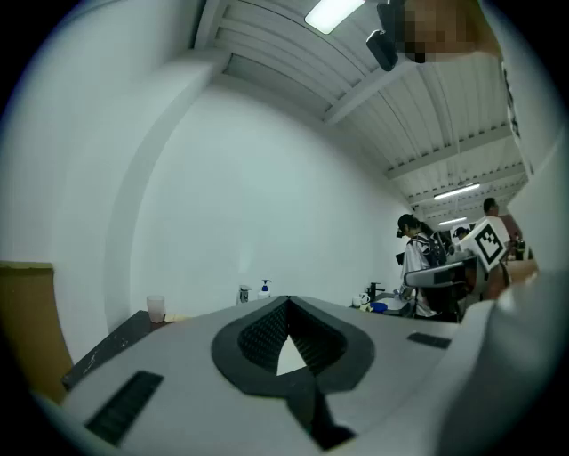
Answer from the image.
Input: Which is farther away in this picture, the spot at pixel column 162, row 214 or the spot at pixel column 334, row 149? Answer in a sentence.
Output: Of the spot at pixel column 162, row 214 and the spot at pixel column 334, row 149, the camera is farther from the spot at pixel column 334, row 149.
Input: Tell me how far into the scene the spot at pixel column 284, row 118 sits, measured from the camera. Answer in a sentence.
Output: From where the picture was taken, the spot at pixel column 284, row 118 is about 43.3 inches away.
Input: Figure out whether the spot at pixel column 388, row 189 or the spot at pixel column 398, row 283 is nearer the camera. Answer in a sentence.
Output: Of the spot at pixel column 398, row 283 and the spot at pixel column 388, row 189, the lower depth value goes to the spot at pixel column 398, row 283.
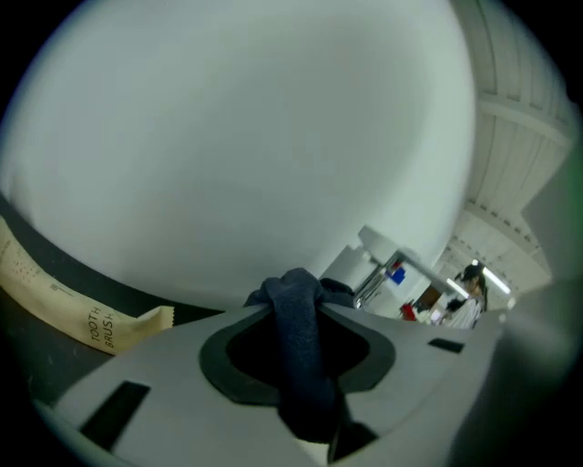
Input: Tell me how far into the scene the spot at pixel column 288, row 214 sits, measured from the camera. Answer in a sentence.
Output: From where the picture was taken, the spot at pixel column 288, row 214 is about 5.9 inches away.
Input: Figure out whether the spot at pixel column 360, row 119 or the spot at pixel column 243, row 297 is nearer the camera. Answer in a sentence.
Output: Of the spot at pixel column 243, row 297 and the spot at pixel column 360, row 119, the lower depth value goes to the spot at pixel column 360, row 119.
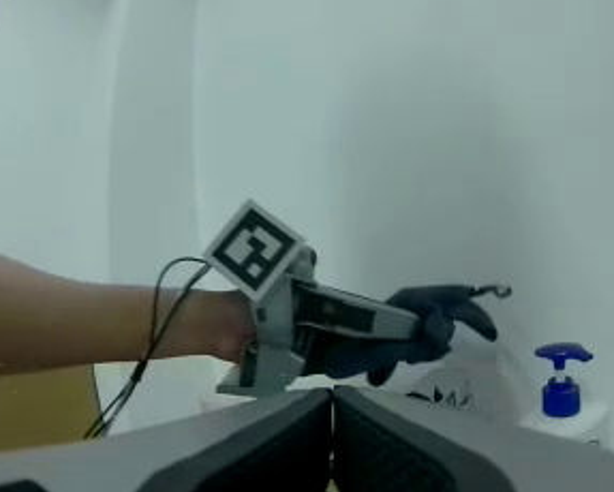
Input: Tell me how far into the scene the spot at pixel column 212, row 75 sits, measured from the camera. Answer in a sentence.
Output: From where the picture was taken, the spot at pixel column 212, row 75 is about 28.3 inches away.
Input: Figure out whether the spot at pixel column 574, row 60 or the spot at pixel column 366, row 137 is nearer the camera. Answer in a sentence.
Output: Of the spot at pixel column 366, row 137 and the spot at pixel column 574, row 60, the lower depth value goes to the spot at pixel column 574, row 60.
